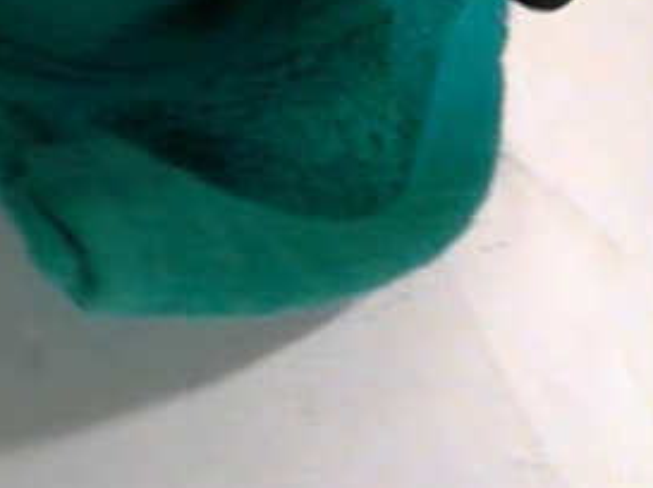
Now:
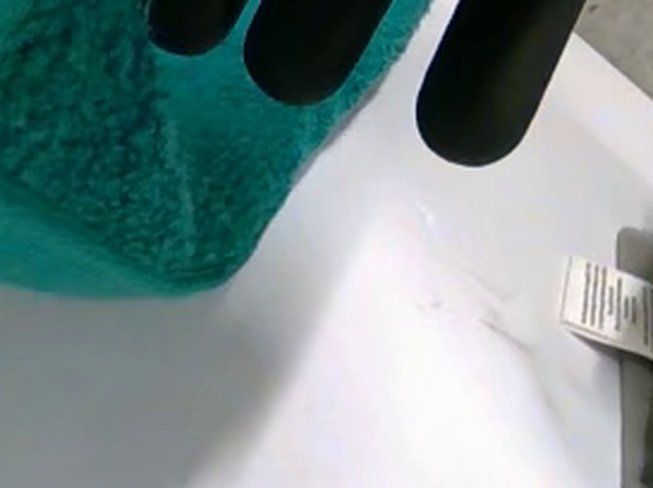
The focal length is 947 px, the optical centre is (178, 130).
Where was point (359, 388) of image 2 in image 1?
out of view
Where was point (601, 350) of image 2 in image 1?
out of view
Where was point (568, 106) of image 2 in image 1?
out of view
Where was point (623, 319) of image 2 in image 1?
out of view
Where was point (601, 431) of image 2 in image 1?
out of view
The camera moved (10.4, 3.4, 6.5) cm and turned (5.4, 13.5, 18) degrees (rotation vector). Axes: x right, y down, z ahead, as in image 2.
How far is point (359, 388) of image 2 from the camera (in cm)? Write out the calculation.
Same point in image 1: out of view, so can't triangulate
Depth by eye ≈ 20.2 cm
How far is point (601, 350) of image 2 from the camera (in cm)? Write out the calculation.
Same point in image 1: out of view, so can't triangulate
Depth by eye ≈ 27.6 cm
